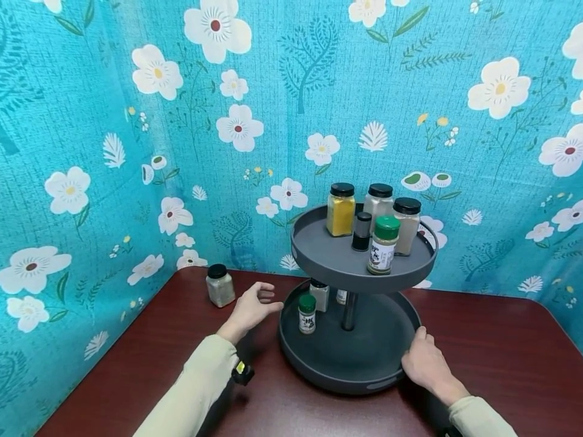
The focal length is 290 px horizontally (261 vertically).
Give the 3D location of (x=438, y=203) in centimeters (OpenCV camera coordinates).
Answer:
(31.9, -3.6, 59.6)

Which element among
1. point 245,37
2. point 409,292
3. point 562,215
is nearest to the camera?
point 245,37

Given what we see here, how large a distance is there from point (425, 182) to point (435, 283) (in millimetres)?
336

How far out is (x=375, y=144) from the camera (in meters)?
0.561

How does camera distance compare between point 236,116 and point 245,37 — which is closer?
point 245,37

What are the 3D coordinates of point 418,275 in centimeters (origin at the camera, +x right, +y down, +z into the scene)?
(19.6, 9.7, 42.5)

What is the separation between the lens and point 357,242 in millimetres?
500

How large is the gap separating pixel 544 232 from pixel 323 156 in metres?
0.529

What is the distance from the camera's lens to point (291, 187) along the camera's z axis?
0.660m

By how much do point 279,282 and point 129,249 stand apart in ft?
1.311

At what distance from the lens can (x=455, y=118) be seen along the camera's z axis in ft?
1.635

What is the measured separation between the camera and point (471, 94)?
473 mm

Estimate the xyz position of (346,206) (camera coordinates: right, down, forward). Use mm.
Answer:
(99, -24, 507)

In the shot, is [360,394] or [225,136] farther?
[225,136]

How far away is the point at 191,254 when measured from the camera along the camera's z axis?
84.7 centimetres

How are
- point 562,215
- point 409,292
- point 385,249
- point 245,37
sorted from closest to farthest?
point 385,249, point 245,37, point 562,215, point 409,292

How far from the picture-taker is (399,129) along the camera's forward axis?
1.757ft

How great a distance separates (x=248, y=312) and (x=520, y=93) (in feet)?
2.051

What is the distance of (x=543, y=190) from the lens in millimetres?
518

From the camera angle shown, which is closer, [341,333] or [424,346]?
[424,346]

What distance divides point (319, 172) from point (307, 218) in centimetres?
12.2

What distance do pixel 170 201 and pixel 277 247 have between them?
295mm

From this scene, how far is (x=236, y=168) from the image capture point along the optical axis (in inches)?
25.53
